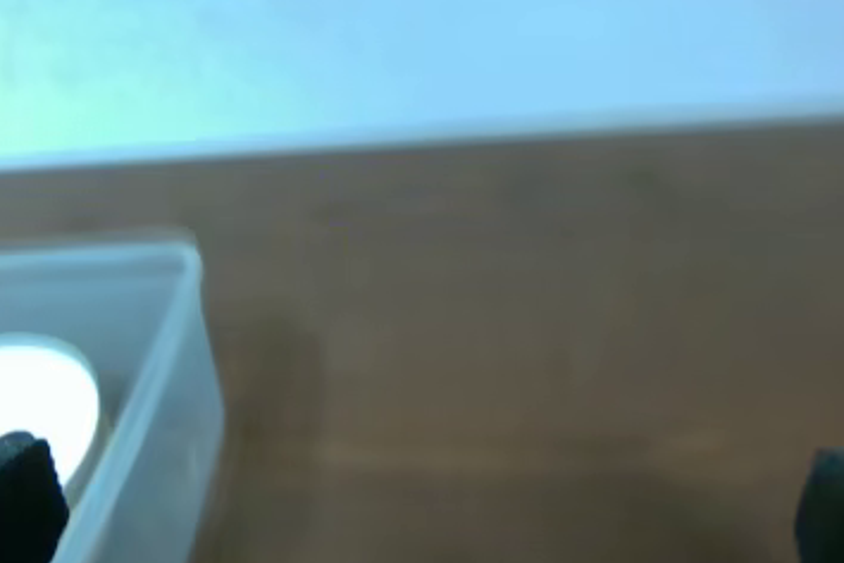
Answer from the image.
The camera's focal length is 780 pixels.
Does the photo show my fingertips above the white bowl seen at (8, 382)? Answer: No.
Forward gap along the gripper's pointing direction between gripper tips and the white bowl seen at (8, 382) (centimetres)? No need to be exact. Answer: Approx. 21 centimetres.
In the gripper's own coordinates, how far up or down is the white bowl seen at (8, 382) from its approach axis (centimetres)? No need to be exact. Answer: Go 13 centimetres down.
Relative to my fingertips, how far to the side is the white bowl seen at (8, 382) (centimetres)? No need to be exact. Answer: Approximately 18 centimetres to the left.
